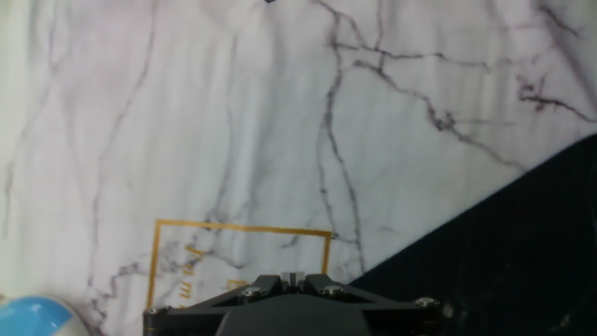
- I want to know how far the surface at <528, 217> is from the camera. Use centimetres. Leave out the unit.
= 41.8
- Distance from camera to the surface at <162, 90>: does it exceed 20 cm? Answer yes or no.
= Yes.
- At what distance from the camera does the surface at <110, 257> appear? Use centimetres. Leave out the unit.
= 41.8
- If I'm looking through this camera, how far away is the surface at <64, 71>? Use centimetres. Leave out the unit.
= 40.4
- How far would I have to move to get from the surface at <162, 90> to the surface at <187, 76> in a straight line? Use centimetres. Leave out the unit.
= 2.7
- The surface at <187, 76> is how far from the camera? Use centimetres. Leave out the unit.
= 40.6
- Find the distance between the surface at <528, 217> and the surface at <110, 257>. Use centimetres. Leave out the unit.
= 41.4
